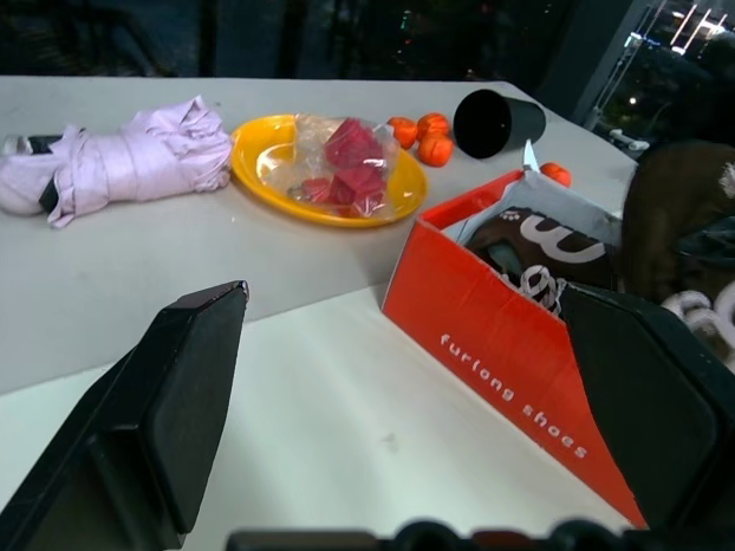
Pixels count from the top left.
**Question:** Can you estimate how far the surface at [66, 141] is from the surface at [698, 273]? Measure in m. Just the number.
**Answer:** 0.403

**Question:** Can you estimate how far the surface at [297, 229] is from the surface at [115, 393]? Measure in m. Just the number.
**Answer:** 0.334

**Question:** Can you estimate how far the surface at [442, 149] is from the surface at [650, 261]? Measure in m. Just the number.
**Answer:** 0.328

**Question:** Between the surface at [345, 164] and the surface at [698, 273], what's closest to the camera?
**Answer:** surface at [698, 273]

